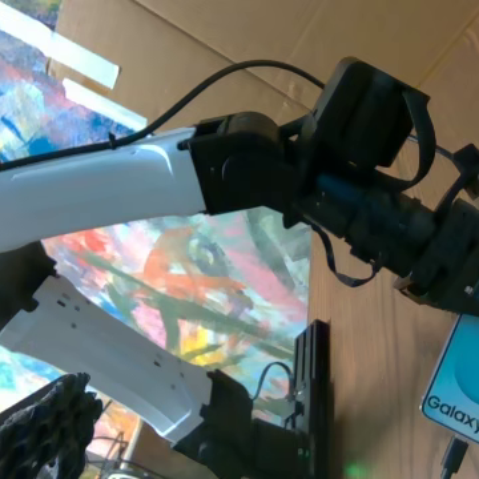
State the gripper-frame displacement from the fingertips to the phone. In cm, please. 12.7 right, 15.9 down, 15.8 forward
